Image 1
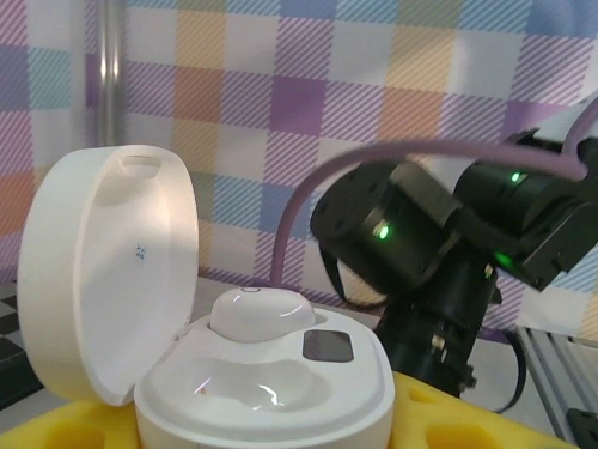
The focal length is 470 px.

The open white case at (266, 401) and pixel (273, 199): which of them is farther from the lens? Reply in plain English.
Pixel (273, 199) is further away.

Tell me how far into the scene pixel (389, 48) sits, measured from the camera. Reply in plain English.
About 28.0 inches.

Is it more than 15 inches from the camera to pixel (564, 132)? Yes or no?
No

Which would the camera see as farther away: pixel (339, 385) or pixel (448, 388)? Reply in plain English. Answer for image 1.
That would be pixel (448, 388).

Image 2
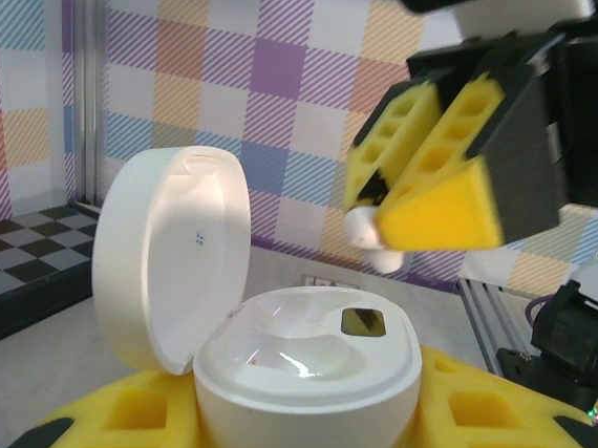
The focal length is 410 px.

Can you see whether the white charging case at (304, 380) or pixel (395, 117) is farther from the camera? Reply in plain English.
The more distant is pixel (395, 117).

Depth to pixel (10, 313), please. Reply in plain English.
Approximately 16.7 inches.

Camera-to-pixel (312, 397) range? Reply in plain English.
The camera is 2.4 inches from pixel (312, 397).

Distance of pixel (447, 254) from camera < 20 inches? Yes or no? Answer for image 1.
Yes

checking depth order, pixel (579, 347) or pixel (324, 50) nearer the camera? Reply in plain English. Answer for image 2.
Pixel (579, 347).

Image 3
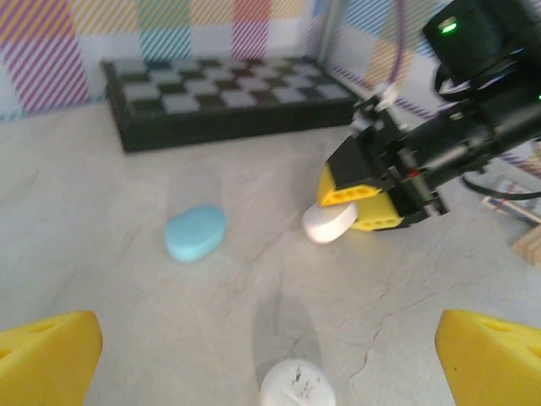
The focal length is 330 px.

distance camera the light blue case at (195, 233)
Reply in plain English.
Estimated at 11.4 inches.

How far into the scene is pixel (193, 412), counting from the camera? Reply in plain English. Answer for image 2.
Roughly 2.7 inches from the viewpoint.

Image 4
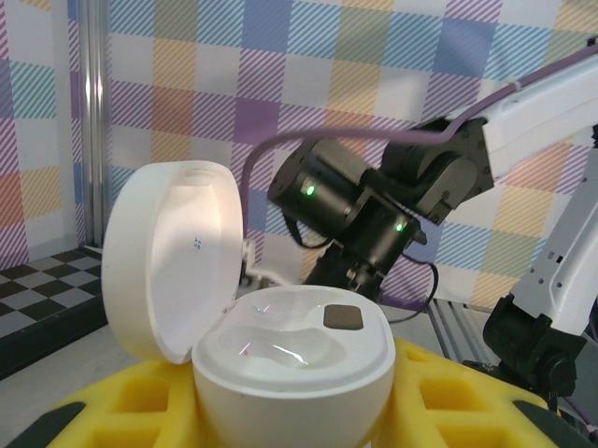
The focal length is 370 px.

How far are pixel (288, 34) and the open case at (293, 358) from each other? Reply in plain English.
28.0 inches or so.

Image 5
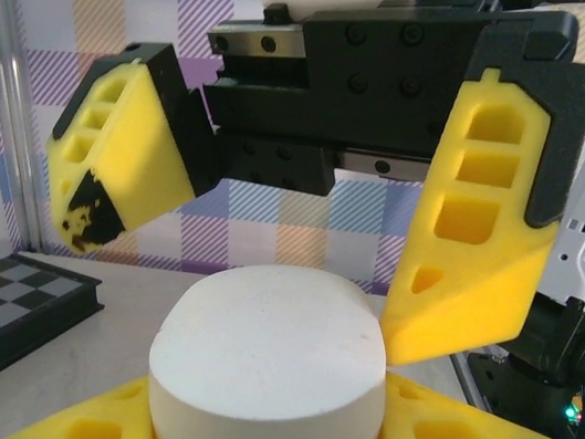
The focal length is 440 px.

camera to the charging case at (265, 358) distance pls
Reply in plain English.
I'd say 2.5 inches.

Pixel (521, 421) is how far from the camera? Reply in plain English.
Roughly 16.9 inches.

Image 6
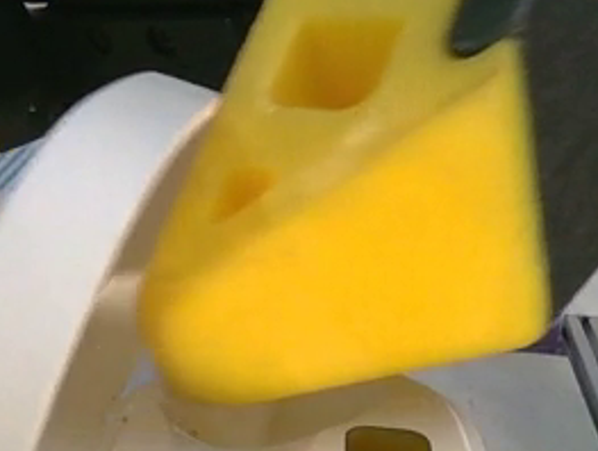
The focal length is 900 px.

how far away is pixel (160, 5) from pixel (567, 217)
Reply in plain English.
~4.0 inches

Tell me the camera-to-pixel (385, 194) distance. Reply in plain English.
I'd estimate 2.8 inches.

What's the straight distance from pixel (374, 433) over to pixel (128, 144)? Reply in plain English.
Straight line: 1.5 inches.

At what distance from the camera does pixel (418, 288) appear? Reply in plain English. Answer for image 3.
That's 12.3 inches.

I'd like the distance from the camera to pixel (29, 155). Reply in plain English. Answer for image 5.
Around 29.4 inches.

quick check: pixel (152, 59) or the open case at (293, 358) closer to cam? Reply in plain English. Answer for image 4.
The open case at (293, 358) is in front.

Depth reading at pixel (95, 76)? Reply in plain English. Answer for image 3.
Depth: 19.0 inches.

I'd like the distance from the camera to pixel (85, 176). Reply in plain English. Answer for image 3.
Approximately 14.1 inches.

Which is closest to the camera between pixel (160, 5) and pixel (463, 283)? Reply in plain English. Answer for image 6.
Looks like pixel (463, 283).

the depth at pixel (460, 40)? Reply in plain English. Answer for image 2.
That's 24.9 inches.

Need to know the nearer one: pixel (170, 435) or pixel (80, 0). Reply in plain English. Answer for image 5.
Pixel (170, 435) is closer.

